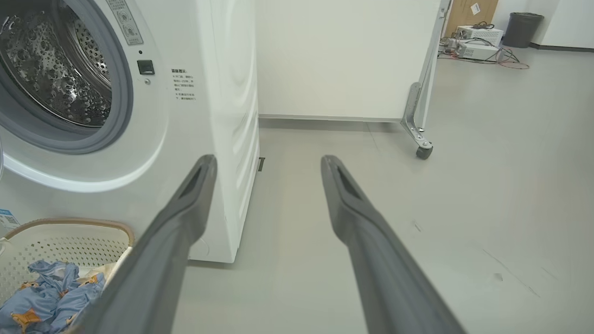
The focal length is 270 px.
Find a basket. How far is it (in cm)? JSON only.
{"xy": [86, 242], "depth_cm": 56.7}
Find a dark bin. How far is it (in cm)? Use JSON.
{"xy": [525, 21], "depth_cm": 215.0}
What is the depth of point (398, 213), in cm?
71.5
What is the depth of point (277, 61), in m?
0.986
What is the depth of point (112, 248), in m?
0.560
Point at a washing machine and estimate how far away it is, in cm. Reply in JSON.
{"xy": [100, 31], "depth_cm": 36.1}
